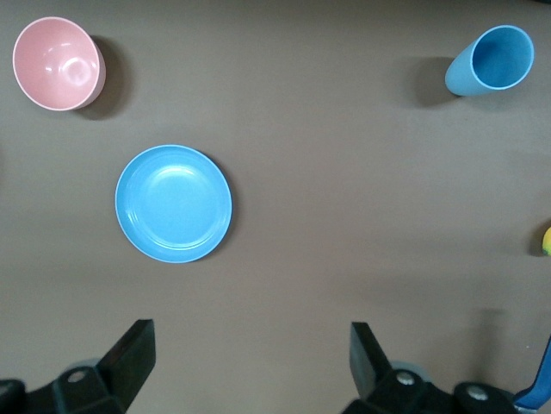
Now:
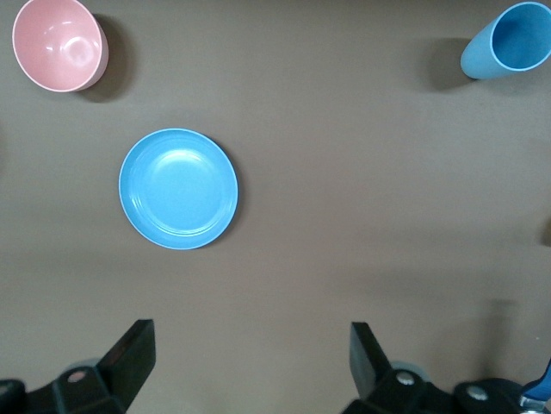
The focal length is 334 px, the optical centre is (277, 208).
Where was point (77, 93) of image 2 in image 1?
[74, 111]
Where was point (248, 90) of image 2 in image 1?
[241, 108]
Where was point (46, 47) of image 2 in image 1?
[46, 67]
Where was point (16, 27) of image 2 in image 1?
[17, 48]
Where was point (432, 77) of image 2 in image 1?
[418, 94]
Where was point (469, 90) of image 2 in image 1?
[454, 106]
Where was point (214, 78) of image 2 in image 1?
[208, 96]
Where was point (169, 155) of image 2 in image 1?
[164, 171]
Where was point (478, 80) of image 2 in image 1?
[462, 97]
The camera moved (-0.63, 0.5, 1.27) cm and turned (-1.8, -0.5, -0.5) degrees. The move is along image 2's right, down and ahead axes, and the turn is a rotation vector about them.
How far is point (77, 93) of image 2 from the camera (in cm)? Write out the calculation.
Same point in image 1: (74, 111)
Lens distortion: small
With the camera's turn undone = (74, 111) rotated by (1.8, 0.5, 0.5) degrees = (77, 98)
Parallax in y = 98 - 93 = 5 px, too small to triangulate
Depth ≈ 54.9 cm
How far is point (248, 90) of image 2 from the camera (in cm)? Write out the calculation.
Same point in image 1: (241, 108)
Lens distortion: small
With the camera's turn undone = (241, 108) rotated by (1.8, 0.5, 0.5) degrees = (245, 96)
Parallax in y = 96 - 90 = 6 px, too small to triangulate
Depth ≈ 53.0 cm
